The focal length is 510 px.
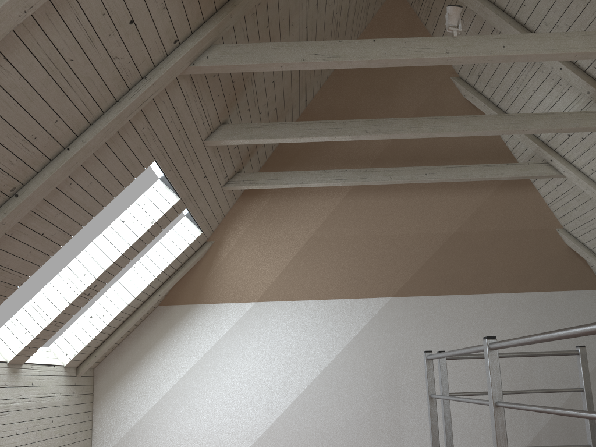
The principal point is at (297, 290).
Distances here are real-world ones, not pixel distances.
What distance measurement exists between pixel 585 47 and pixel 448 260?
1.90 m

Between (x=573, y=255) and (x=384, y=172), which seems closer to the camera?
(x=384, y=172)

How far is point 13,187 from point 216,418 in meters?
2.34

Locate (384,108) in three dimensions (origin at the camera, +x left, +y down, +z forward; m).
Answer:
(-0.54, -1.13, 3.20)

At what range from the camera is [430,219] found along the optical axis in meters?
3.53

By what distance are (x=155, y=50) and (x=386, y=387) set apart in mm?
2702

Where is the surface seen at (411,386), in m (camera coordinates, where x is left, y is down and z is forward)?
(-0.81, 0.70, 3.68)

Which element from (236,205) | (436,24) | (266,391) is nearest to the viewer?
(436,24)

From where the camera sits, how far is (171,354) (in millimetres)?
3730

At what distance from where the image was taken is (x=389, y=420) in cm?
364

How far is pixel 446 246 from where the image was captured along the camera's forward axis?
11.9 ft

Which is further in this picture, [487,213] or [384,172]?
[487,213]

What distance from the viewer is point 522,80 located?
279cm

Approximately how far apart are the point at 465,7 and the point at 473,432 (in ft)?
8.82

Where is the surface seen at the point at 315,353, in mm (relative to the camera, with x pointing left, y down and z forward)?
(-125, 463, 3727)

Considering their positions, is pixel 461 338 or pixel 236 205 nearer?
pixel 236 205

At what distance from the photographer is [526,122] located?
8.20 feet

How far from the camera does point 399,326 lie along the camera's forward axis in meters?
3.76

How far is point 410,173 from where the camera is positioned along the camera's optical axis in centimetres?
309

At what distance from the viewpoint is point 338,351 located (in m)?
3.73

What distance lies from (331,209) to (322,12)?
1.29 m

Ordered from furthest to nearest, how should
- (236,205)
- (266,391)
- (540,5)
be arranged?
(266,391)
(236,205)
(540,5)

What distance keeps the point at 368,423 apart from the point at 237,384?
38.4 inches
